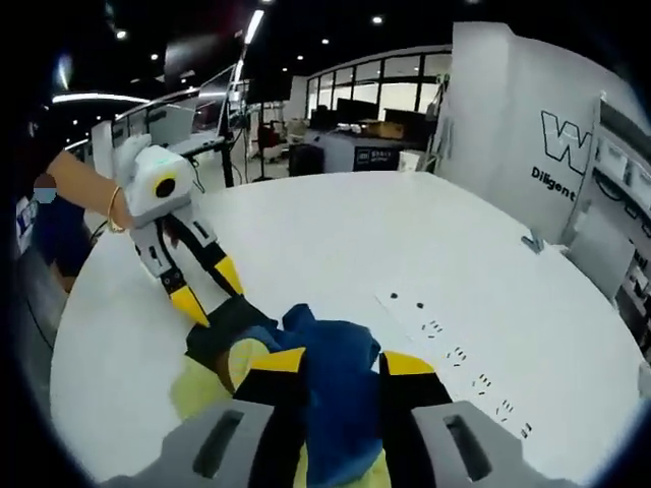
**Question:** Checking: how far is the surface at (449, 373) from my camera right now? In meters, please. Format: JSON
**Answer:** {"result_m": 0.166}

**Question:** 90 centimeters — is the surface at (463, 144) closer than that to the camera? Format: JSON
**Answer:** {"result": false}

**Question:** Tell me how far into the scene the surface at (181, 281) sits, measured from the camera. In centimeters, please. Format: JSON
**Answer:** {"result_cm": 16.8}

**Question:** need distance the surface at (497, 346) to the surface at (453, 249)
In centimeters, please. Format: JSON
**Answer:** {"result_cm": 19.9}

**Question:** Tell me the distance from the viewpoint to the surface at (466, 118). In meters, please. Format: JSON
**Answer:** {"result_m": 1.654}

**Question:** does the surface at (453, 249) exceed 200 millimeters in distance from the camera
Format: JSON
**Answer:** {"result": true}

